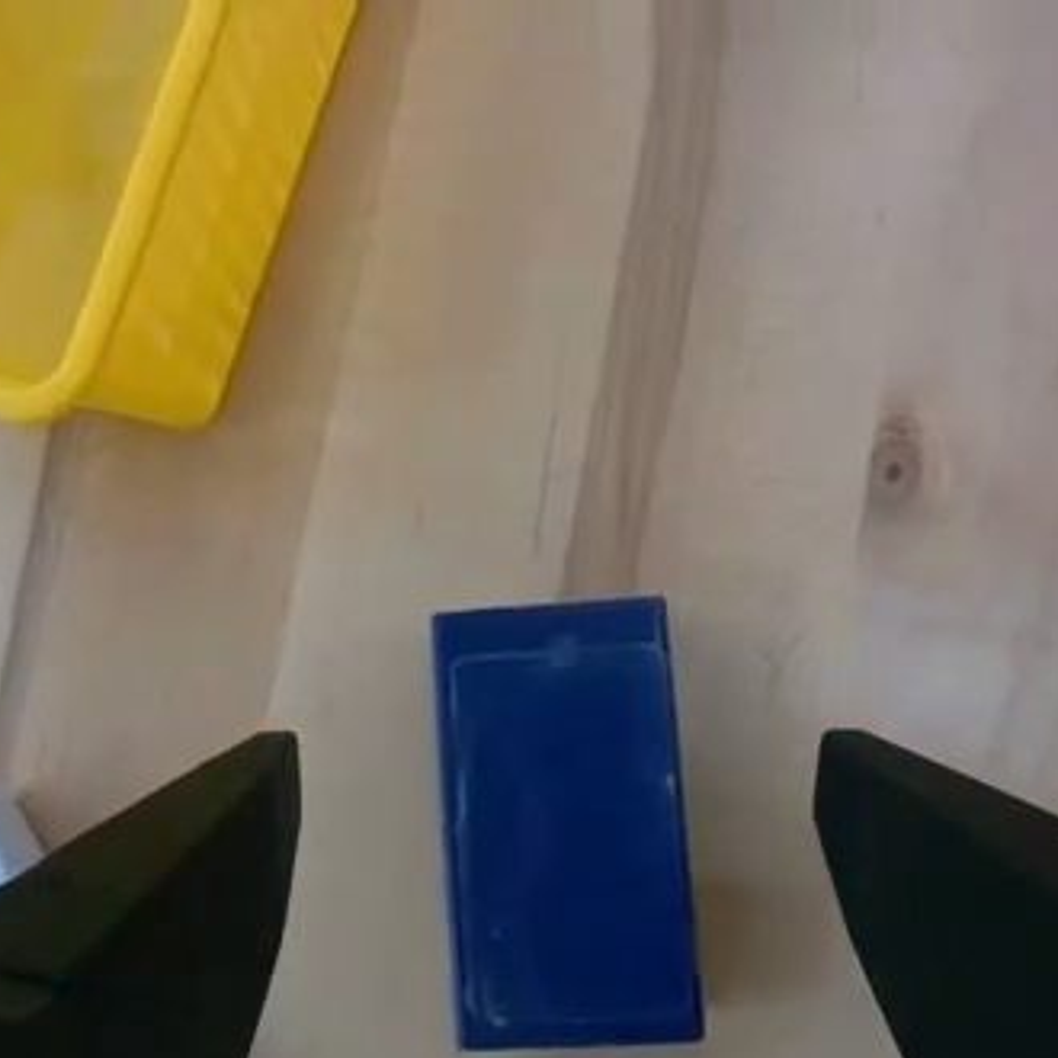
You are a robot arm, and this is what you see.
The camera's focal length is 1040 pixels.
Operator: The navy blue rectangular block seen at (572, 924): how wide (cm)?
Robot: 3.2 cm
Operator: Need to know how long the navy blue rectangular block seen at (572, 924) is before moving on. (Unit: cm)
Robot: 5.8 cm
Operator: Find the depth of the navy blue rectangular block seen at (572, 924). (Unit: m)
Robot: 0.137 m
